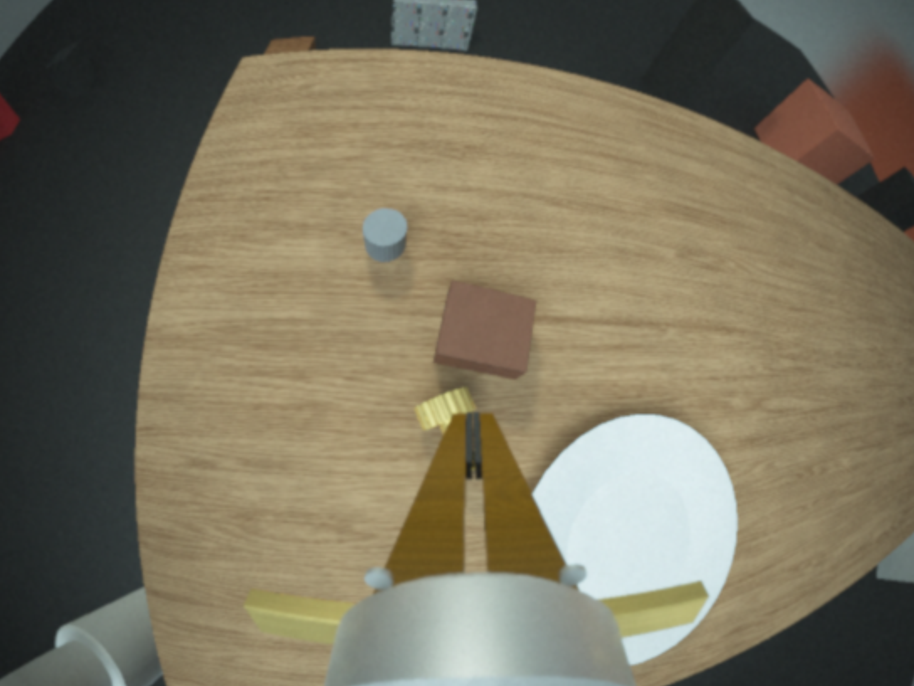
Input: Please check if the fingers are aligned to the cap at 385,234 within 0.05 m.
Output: No.
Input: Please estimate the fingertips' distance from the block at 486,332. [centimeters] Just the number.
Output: 12
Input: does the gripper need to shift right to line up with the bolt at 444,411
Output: No.
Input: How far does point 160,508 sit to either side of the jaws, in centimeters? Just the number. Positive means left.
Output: +24
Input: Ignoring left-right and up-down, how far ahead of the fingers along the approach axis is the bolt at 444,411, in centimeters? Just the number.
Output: 8
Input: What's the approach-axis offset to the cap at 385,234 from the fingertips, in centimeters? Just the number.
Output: 16
